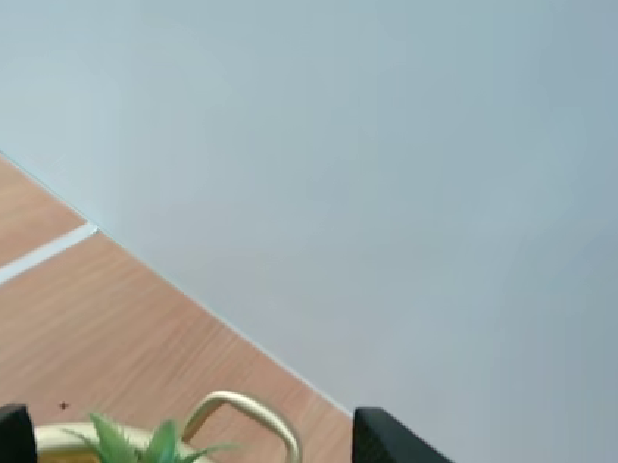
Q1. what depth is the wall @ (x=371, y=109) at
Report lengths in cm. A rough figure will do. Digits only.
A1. 26

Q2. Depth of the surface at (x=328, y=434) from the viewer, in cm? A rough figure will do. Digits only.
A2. 34

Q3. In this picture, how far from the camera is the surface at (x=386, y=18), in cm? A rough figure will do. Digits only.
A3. 24

